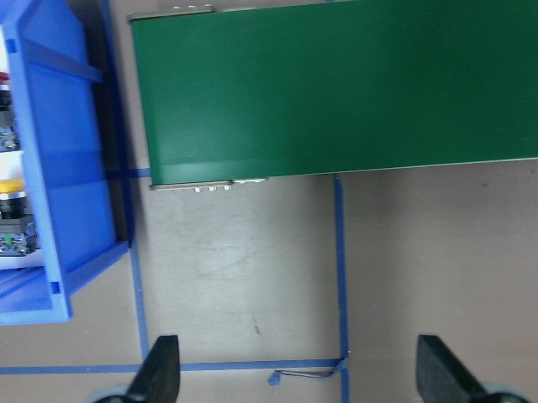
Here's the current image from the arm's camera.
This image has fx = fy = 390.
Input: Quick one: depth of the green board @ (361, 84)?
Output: 35.5 cm or so.
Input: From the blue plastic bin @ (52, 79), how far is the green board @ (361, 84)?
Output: Straight line: 27.4 cm.
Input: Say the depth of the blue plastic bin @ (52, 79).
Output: Looks like 34.2 cm.
